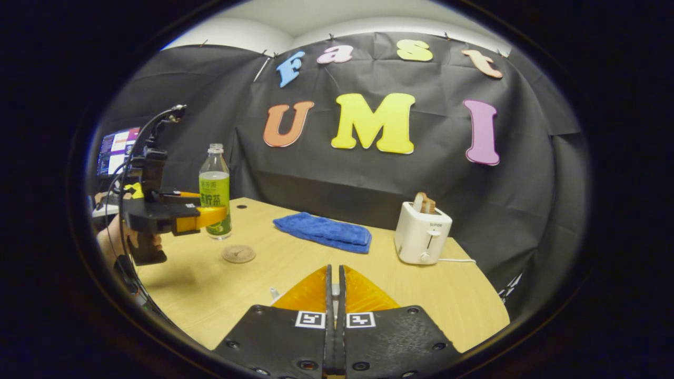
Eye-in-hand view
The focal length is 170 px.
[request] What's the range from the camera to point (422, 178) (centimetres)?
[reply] 56 centimetres
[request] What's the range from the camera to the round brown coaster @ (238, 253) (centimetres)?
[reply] 35 centimetres
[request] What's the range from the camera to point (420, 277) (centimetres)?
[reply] 34 centimetres
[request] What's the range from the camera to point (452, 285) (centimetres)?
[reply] 28 centimetres
